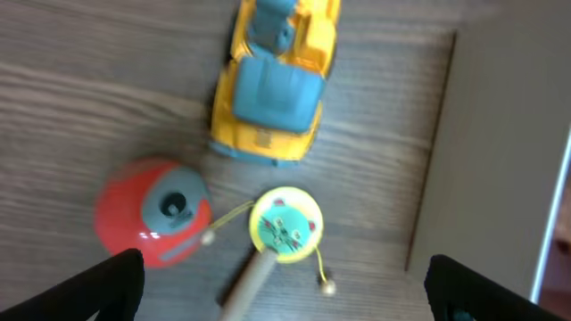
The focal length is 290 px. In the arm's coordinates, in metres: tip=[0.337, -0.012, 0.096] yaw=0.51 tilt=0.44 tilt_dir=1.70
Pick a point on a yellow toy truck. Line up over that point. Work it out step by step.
Yellow toy truck: pixel (266, 111)
Spot straight below the gripper: (259, 204)
Gap right in the image: about -0.002 m
Gap up in the image: about 0.055 m
Image right, in the arm's axes = (cos(yaw), sin(yaw)) = (cos(0.51), sin(0.51)) = (0.873, 0.488)
Image up, in the arm's axes = (-sin(yaw), cos(yaw)) = (-0.488, 0.873)
Move = gap right * image right + gap up * image up = -0.002 * (0.873, 0.488) + 0.055 * (-0.488, 0.873) = (-0.029, 0.047) m
New position = tip + move = (0.337, -0.012) + (-0.029, 0.047) = (0.308, 0.035) m
Length of the move = sqrt((-0.029)^2 + 0.047^2) = 0.055 m
Already lined up (within 0.02 m)? 0.055 >= 0.02, so no
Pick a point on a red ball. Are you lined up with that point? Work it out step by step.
Red ball: pixel (153, 203)
Spot straight below the gripper: (259, 204)
Gap right in the image: about -0.054 m
Gap up in the image: about 0.011 m
Image right, in the arm's axes = (cos(yaw), sin(yaw)) = (cos(0.51), sin(0.51)) = (0.873, 0.488)
Image up, in the arm's axes = (-sin(yaw), cos(yaw)) = (-0.488, 0.873)
Move = gap right * image right + gap up * image up = -0.054 * (0.873, 0.488) + 0.011 * (-0.488, 0.873) = (-0.053, -0.017) m
New position = tip + move = (0.337, -0.012) + (-0.053, -0.017) = (0.284, -0.029) m
Length of the move = sqrt((-0.053)^2 + (-0.017)^2) = 0.056 m
Lined up (within 0.02 m)? 0.056 >= 0.02, so no
